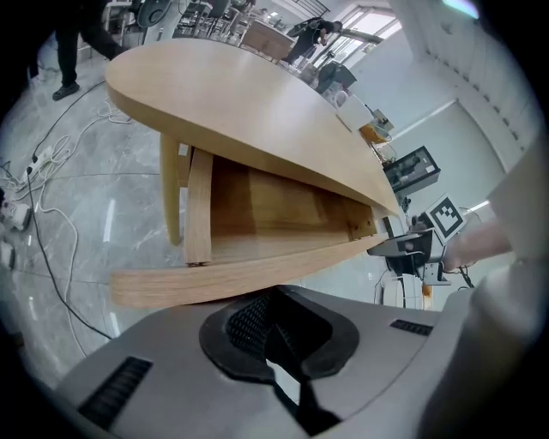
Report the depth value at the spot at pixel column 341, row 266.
Approximately 876 millimetres.
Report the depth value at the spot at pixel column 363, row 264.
Approximately 1064 millimetres.
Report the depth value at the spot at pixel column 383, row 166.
Approximately 2005 millimetres.
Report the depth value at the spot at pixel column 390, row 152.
Approximately 1910 millimetres.
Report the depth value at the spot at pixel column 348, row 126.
Approximately 350 millimetres.
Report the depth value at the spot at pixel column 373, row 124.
Approximately 1604 millimetres.
